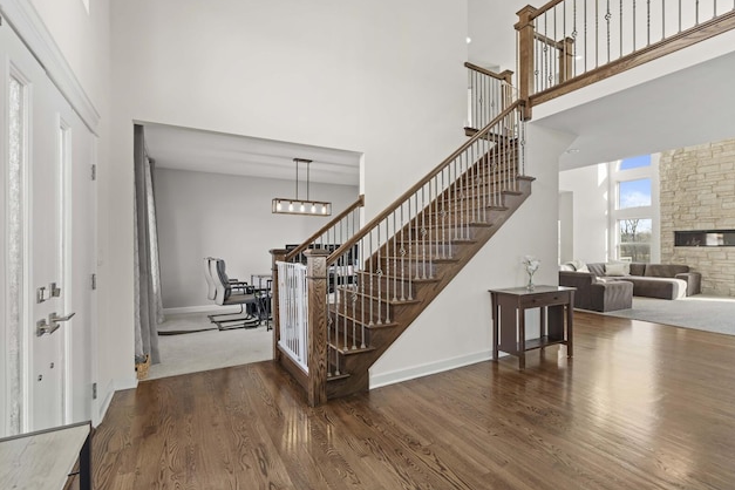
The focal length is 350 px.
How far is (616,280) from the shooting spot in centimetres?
762

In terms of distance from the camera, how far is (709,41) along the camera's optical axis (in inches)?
111

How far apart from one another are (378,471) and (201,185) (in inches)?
263

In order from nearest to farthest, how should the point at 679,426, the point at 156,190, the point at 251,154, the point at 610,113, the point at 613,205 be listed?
the point at 679,426 → the point at 610,113 → the point at 251,154 → the point at 156,190 → the point at 613,205

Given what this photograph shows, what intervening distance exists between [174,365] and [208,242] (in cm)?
393

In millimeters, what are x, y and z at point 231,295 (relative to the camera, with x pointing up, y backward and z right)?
(-828, -5662, -2212)

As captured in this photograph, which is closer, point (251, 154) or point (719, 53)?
point (719, 53)

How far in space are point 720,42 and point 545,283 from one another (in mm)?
2669

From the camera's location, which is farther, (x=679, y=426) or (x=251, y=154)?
(x=251, y=154)

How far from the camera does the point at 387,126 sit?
14.4 feet

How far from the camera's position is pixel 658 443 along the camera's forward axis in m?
2.18

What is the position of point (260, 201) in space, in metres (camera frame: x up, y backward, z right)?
(0.97, -7.66, -2.35)

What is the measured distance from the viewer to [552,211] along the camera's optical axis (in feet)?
14.2

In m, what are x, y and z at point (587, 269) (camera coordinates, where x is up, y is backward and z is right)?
(-0.60, -8.73, 5.47)

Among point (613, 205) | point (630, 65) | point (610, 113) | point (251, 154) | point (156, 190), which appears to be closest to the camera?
point (630, 65)

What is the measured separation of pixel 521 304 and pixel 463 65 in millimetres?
3510

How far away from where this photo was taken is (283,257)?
395 centimetres

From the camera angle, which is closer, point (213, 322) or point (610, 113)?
point (610, 113)

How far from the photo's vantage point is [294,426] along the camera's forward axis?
7.98 ft

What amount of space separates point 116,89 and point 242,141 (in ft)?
6.16

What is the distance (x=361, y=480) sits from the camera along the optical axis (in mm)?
1864

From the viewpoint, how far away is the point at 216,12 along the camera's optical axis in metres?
3.45

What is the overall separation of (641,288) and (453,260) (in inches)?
303
